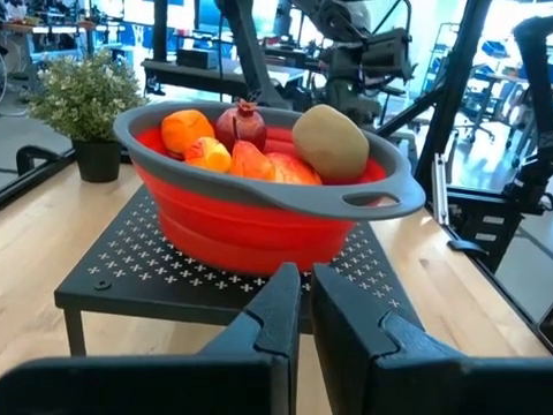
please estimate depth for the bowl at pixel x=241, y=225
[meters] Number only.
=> 0.204
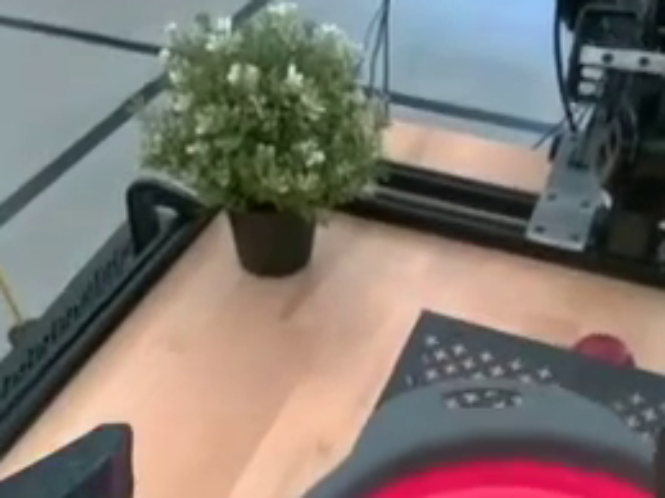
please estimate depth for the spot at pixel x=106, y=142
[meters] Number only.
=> 2.739
